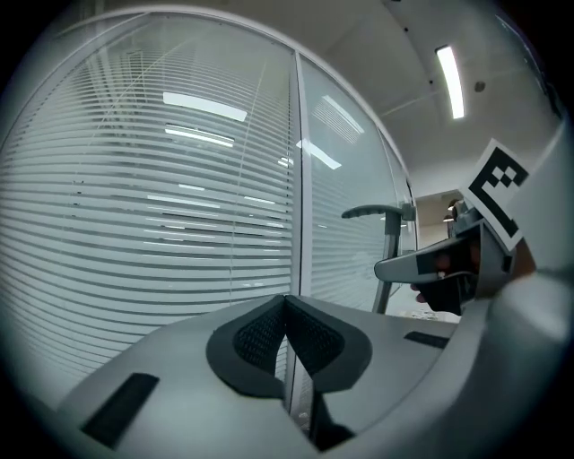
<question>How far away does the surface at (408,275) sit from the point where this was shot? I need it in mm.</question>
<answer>102 mm</answer>
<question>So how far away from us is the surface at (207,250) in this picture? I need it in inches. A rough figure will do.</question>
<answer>8 in</answer>
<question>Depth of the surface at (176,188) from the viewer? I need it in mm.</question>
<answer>189 mm</answer>
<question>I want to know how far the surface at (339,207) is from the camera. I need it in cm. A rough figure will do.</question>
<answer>44 cm</answer>
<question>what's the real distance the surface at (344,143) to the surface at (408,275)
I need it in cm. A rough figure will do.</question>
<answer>64 cm</answer>
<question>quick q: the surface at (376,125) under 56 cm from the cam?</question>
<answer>No</answer>
